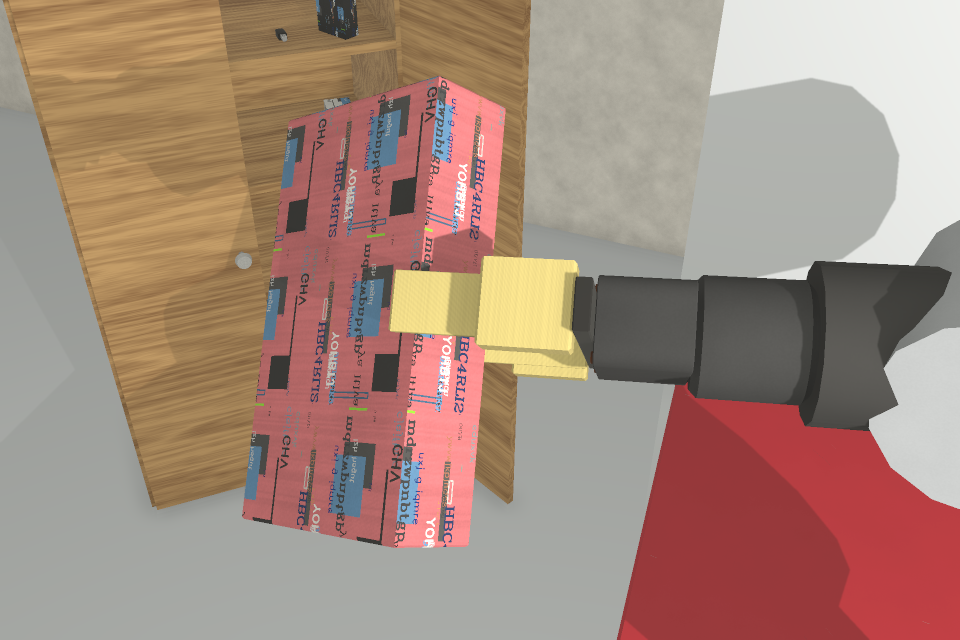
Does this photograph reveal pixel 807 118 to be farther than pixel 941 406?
Yes

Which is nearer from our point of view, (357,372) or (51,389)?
(357,372)

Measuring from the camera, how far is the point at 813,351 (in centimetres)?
33.8

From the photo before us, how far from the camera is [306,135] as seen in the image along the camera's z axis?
410 millimetres

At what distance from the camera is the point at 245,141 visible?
66.00 inches

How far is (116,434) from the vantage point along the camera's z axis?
2.007 metres

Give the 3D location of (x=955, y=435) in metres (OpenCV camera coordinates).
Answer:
(0.163, 0.040, 0.327)

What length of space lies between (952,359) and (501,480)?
1551 millimetres

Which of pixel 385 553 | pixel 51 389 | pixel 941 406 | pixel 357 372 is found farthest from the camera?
pixel 51 389

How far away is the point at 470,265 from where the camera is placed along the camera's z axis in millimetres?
365

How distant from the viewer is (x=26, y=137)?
3.126 meters

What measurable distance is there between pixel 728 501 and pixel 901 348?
30.5 cm

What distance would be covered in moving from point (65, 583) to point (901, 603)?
1548mm

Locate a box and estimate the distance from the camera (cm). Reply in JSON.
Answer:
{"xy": [329, 345], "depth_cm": 37.5}

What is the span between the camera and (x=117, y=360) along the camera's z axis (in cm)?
161.5

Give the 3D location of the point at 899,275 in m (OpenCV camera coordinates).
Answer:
(0.150, -0.016, 0.340)

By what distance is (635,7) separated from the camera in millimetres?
2240

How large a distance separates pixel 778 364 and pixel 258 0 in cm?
150.2
